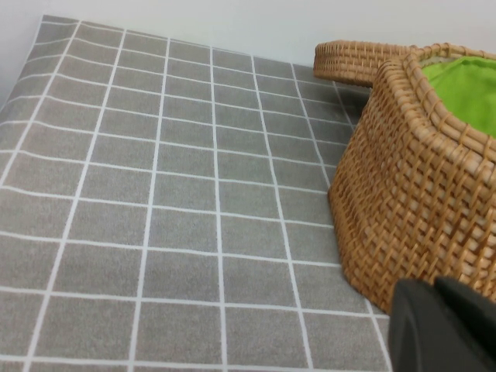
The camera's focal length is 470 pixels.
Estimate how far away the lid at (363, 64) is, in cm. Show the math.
Actual size ≈ 4.7 cm
Edges: (362, 86), (366, 42)
Size in pixels = √((366 − 362)² + (86 − 42)²) = 44 px
Distance from the camera = focal length × actual size ÷ size in pixels = 470 × 4.7 ÷ 44 = 50.2 cm
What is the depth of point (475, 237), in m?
0.300
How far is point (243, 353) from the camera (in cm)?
30.9
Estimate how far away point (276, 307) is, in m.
0.345
